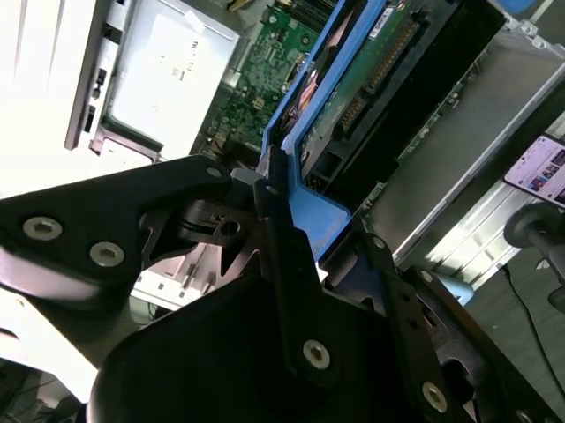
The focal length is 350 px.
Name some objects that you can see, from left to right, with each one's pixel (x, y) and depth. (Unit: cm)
green circuit board: [282, 46]; 40.3 cm
green circuit board: [395, 28]; 12.0 cm
smartphone: [539, 172]; 48.1 cm

